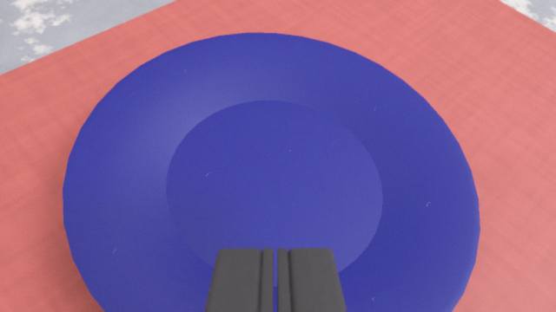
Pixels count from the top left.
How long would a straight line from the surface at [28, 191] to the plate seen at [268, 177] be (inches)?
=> 4.1
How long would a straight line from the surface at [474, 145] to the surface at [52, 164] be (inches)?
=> 8.2
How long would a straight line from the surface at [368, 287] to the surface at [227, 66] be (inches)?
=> 5.1
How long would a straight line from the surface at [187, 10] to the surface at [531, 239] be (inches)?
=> 8.9
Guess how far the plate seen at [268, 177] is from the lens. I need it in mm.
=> 195
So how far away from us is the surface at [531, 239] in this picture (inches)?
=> 7.7
